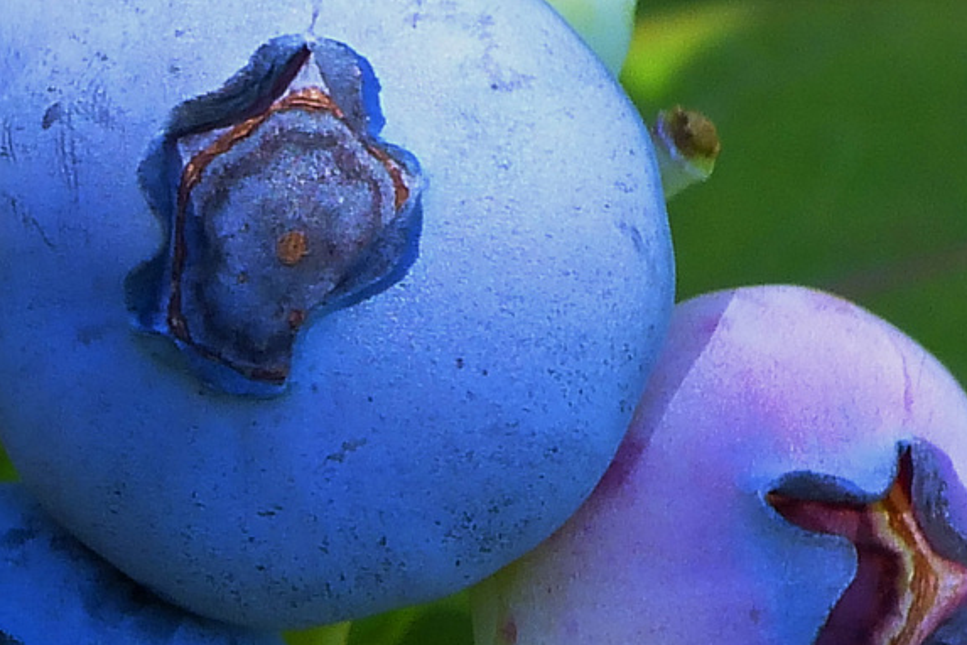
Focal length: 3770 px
Is the distance from the camera to the cluster of berries at (242, 453) greater than the distance to point (856, 59)?
No
What distance separates the blueberry at (316, 271) from the camera? Answer in a sentence.
Its depth is about 6.8 centimetres.
Give me the depth of point (849, 509). Answer in a sentence.
It's about 7.2 centimetres away.
Judging from the image, how far is point (392, 417) from the cluster of berries at (242, 453)? Tell me briefly.
Roughly 0.3 centimetres in a straight line.
Measure the straight-line distance from the blueberry at (316, 271) to point (849, 509). Tell me briefly.
Around 1.2 centimetres, point to point.
I need to know if point (392, 417) is closer than 13 centimetres to the camera.
Yes
Depth reading at point (525, 348)? Tell me briefly.
6.9 centimetres.
